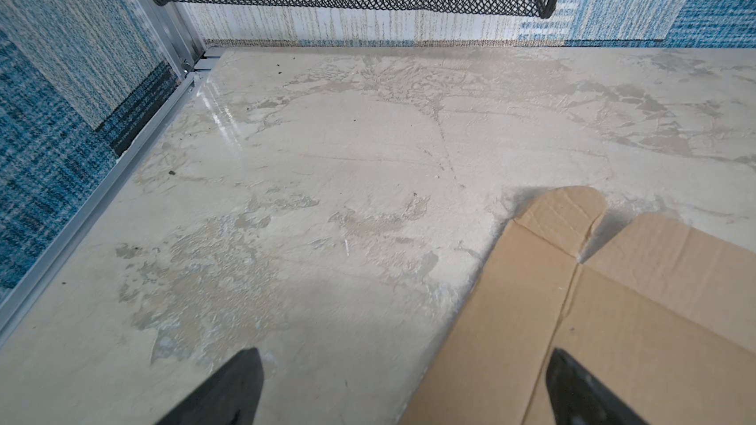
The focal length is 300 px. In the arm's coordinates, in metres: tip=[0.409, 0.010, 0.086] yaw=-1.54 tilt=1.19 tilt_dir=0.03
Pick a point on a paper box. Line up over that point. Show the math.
Paper box: pixel (637, 343)
Where the gripper would land: (399, 407)
Error right in the picture ≈ 0.132 m
Error up in the picture ≈ 0.026 m
Picture right, in the arm's axes = (cos(yaw), sin(yaw)) = (cos(-1.54), sin(-1.54)) = (0.031, -1.000)
Picture up, in the arm's axes = (-sin(yaw), cos(yaw)) = (1.000, 0.031)
Move = error right × picture right + error up × picture up = 0.132 × (0.031, -1.000) + 0.026 × (1.000, 0.031) = (0.030, -0.131) m
New position = tip + move = (0.409, 0.010) + (0.030, -0.131) = (0.439, -0.121) m
Length of the move = √(0.030² + (-0.131)²) = 0.134 m
Lined up before the move (within 0.02 m)? 0.134 ≥ 0.02, so no
